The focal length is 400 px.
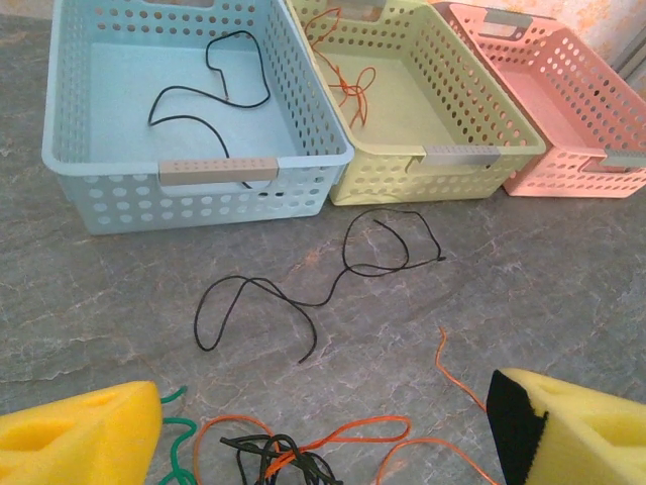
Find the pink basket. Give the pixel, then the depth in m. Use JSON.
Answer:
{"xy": [575, 172], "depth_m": 0.430}

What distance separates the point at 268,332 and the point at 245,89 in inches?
11.41

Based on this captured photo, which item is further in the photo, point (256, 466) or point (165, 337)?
point (165, 337)

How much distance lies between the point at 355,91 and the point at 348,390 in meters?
0.36

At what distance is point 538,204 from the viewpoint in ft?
1.51

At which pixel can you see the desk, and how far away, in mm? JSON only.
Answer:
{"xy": [565, 293], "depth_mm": 390}

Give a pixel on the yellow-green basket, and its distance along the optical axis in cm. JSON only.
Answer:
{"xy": [404, 182], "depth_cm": 36.9}

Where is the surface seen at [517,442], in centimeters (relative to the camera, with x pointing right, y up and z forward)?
(4.1, -4.1, 8.1)

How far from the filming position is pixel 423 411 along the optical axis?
288 mm

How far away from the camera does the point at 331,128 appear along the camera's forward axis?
33.2 centimetres

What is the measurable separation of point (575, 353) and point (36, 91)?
0.56 metres

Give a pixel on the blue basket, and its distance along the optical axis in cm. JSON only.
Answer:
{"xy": [202, 197], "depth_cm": 29.6}

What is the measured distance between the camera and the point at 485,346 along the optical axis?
1.092ft

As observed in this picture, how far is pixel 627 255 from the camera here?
448 mm

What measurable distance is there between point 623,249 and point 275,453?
0.45 m

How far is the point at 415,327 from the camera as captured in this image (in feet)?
1.07

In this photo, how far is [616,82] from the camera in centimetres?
52.3

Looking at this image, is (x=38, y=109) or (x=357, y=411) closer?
(x=357, y=411)

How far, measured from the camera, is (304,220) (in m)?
0.36

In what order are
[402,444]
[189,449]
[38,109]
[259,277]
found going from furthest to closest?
1. [38,109]
2. [259,277]
3. [402,444]
4. [189,449]

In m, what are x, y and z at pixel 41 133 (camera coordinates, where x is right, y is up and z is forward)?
(-0.247, 0.098, 0.352)
